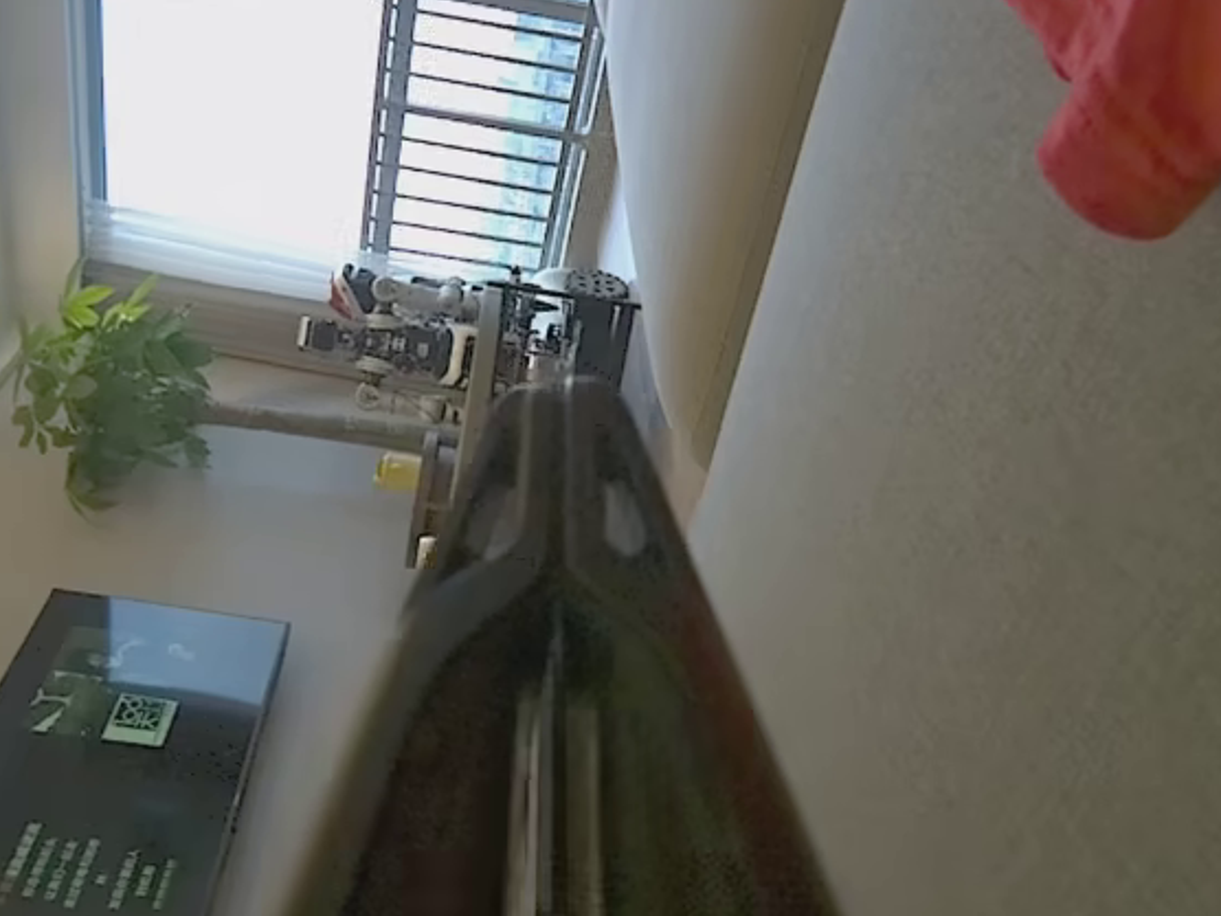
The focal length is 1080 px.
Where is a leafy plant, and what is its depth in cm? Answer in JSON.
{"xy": [108, 370], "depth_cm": 369.2}
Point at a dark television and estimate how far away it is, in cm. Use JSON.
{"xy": [40, 912], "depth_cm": 251.8}
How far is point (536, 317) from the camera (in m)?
3.55
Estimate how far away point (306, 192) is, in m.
4.54
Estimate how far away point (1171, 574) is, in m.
0.18
